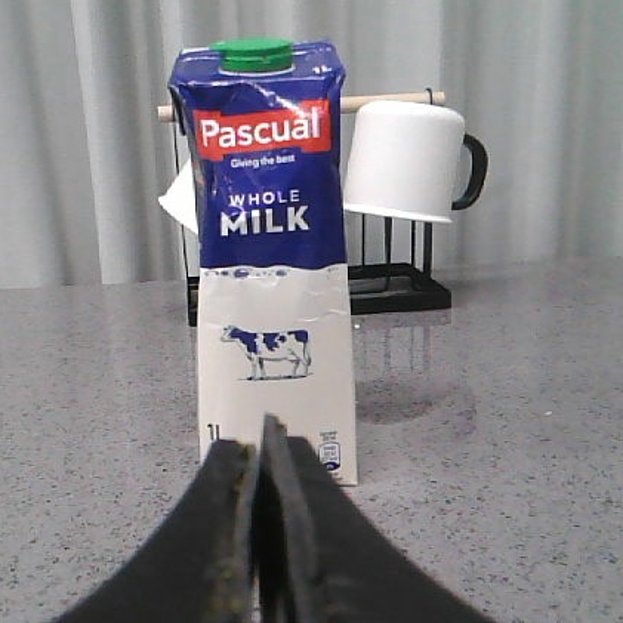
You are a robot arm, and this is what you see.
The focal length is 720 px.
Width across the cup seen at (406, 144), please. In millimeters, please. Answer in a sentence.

The cup seen at (406, 144) is approximately 86 mm in width.

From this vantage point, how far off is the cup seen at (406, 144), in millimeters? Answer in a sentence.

The range from the camera to the cup seen at (406, 144) is 559 mm.

